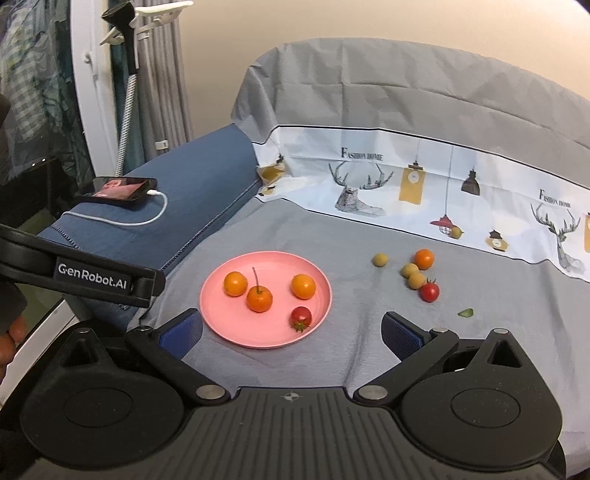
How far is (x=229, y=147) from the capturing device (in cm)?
63.5

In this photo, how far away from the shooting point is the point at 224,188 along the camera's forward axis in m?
0.584

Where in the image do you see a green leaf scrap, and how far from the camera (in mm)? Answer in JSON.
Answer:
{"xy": [465, 313], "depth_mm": 381}

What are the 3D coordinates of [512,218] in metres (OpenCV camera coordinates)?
(0.580, -0.076, 0.557)

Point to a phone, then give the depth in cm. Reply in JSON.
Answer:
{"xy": [118, 189], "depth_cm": 38.9}

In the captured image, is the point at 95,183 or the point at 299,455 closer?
the point at 299,455

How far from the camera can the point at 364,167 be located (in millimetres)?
695

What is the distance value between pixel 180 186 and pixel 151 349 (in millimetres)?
458

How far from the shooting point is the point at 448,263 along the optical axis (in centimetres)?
48.1

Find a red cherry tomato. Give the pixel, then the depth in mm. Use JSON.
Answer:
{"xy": [301, 316], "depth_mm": 371}

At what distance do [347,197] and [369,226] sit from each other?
0.399 feet

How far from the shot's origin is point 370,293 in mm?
437

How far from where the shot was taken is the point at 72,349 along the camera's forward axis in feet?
0.210

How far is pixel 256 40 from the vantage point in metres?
0.779

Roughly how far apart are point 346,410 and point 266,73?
835 mm

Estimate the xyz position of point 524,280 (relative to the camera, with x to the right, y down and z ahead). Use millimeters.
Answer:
(475, 67, 418)

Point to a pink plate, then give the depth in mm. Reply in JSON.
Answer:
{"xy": [236, 332], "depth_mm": 373}

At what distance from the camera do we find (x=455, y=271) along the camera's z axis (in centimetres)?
46.2

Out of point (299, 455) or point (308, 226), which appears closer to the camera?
point (299, 455)

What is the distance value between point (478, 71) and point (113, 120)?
1.265 m

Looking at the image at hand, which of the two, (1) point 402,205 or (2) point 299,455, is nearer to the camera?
(2) point 299,455
